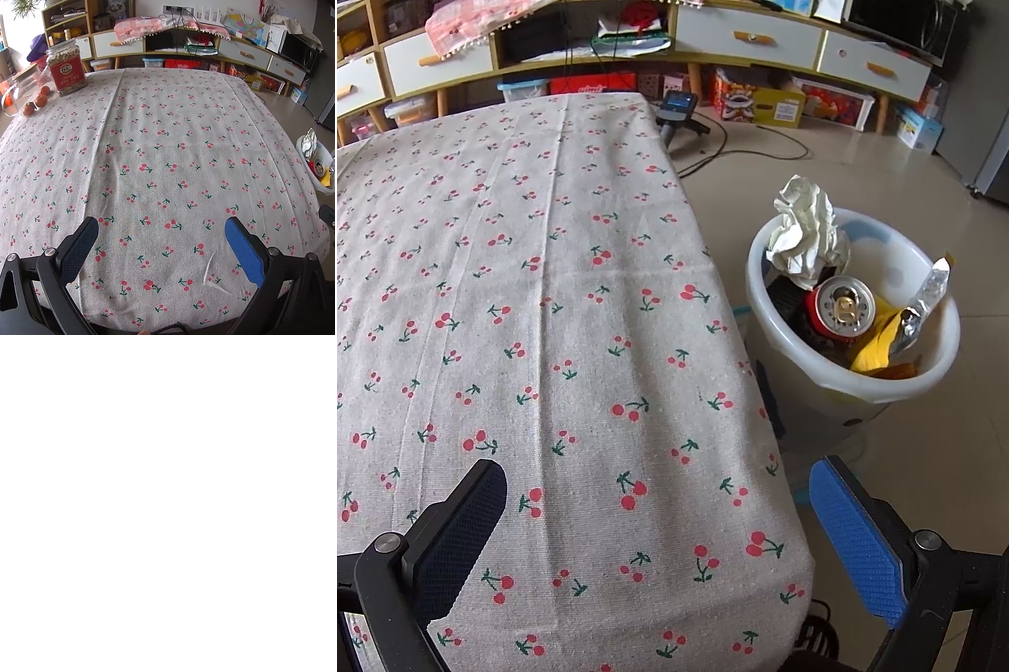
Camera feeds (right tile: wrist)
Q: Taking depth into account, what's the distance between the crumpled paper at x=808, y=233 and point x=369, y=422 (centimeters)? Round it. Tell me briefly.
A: The crumpled paper at x=808, y=233 and point x=369, y=422 sit about 32 cm from each other.
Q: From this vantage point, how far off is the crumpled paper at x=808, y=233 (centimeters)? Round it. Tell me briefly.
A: The depth of the crumpled paper at x=808, y=233 is 26 cm.
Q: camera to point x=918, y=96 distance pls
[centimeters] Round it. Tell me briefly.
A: The depth of point x=918, y=96 is 99 cm.
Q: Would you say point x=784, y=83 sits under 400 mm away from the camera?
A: no
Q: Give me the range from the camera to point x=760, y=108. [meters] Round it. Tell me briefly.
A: The range from the camera to point x=760, y=108 is 1.02 m.
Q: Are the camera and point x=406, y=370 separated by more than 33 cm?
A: no
